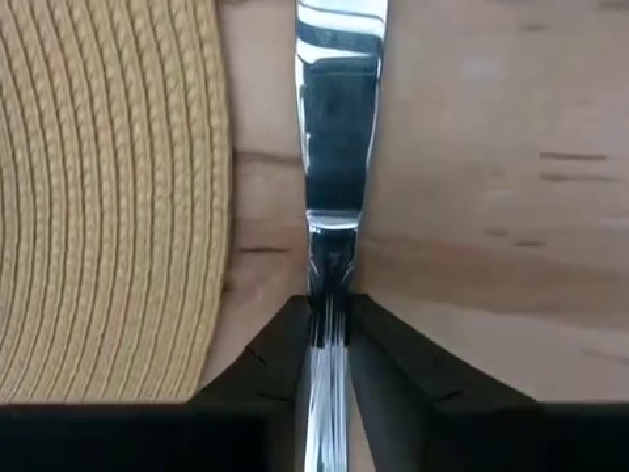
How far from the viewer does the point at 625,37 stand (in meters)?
0.085

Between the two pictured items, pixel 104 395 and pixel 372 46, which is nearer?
pixel 372 46

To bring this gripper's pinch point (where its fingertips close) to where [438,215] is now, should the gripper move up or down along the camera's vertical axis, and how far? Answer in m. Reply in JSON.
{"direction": "up", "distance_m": 0.024}

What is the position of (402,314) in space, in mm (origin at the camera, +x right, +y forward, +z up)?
(21, 102, -18)

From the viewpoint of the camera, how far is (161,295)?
0.106m

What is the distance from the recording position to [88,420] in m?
0.033

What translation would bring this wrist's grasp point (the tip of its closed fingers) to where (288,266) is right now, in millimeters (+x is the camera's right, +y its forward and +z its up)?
(-10, -8, 12)

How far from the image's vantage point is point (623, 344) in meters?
0.101

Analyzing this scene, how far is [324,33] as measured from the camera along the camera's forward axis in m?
0.086

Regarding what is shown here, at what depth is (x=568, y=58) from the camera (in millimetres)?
87

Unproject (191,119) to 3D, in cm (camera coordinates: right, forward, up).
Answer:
(-2.7, 9.4, 2.6)

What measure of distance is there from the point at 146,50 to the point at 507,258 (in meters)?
0.092

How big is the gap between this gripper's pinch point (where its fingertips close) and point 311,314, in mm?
13

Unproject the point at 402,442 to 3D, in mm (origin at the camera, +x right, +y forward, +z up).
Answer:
(14, 69, -33)

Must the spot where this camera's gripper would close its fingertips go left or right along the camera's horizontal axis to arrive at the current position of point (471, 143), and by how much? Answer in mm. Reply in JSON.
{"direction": "right", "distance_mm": 29}

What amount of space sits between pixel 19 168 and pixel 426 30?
0.100 meters

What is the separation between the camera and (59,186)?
0.331 feet

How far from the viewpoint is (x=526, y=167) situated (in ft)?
0.300

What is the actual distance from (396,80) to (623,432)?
7.1cm

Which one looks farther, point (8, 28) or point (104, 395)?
point (104, 395)

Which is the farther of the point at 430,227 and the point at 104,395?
the point at 104,395

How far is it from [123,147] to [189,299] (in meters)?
0.040

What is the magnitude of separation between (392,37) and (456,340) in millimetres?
69

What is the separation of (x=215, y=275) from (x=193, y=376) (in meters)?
0.031

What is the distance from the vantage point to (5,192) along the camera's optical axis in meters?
0.103
